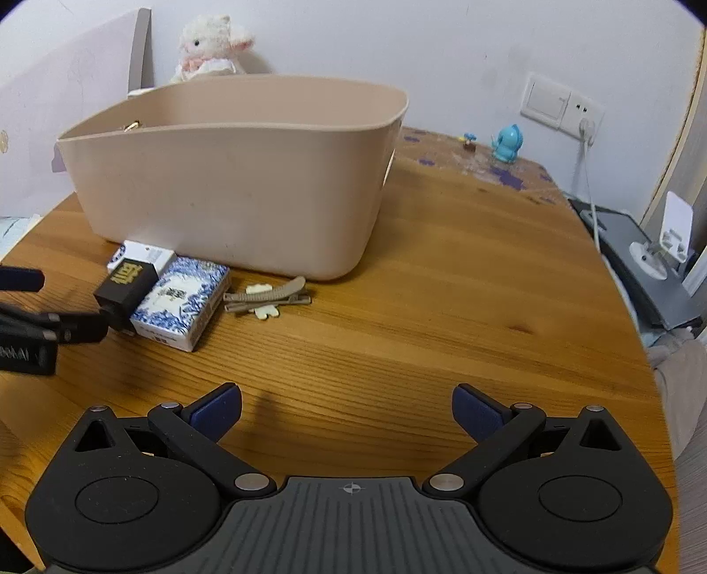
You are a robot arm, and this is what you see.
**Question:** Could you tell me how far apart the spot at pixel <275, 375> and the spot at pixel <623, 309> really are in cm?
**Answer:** approx. 34.1 cm

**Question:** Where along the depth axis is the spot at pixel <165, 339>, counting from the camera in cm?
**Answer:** approx. 18.2 cm

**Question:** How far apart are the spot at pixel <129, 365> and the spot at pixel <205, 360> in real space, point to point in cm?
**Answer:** approx. 5.5 cm

